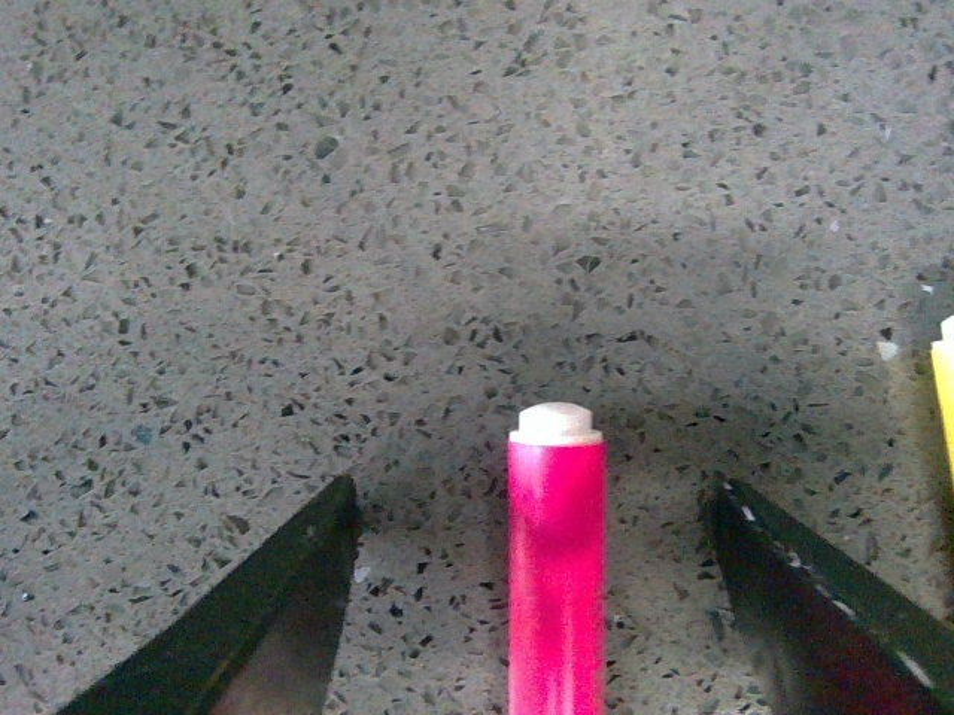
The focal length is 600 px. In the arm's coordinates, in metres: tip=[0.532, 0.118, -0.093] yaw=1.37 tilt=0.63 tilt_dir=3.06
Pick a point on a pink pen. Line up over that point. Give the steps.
Pink pen: pixel (555, 453)
Spot straight below the gripper: (524, 497)
Gap right in the image ≈ 0.004 m
Gap up in the image ≈ 0.008 m
Image right, in the arm's axes = (cos(yaw), sin(yaw)) = (cos(1.37), sin(1.37)) = (0.199, 0.980)
Image up, in the arm's axes = (-sin(yaw), cos(yaw)) = (-0.980, 0.199)
Move = gap right × image right + gap up × image up = 0.004 × (0.199, 0.980) + 0.008 × (-0.980, 0.199) = (-0.007, 0.006) m
Target = tip + move = (0.532, 0.118) + (-0.007, 0.006) = (0.525, 0.124) m
Distance to move = √((-0.007)² + 0.006²) = 0.009 m
Lined up to begin with (within 0.02 m)? 0.009 < 0.02, so yes
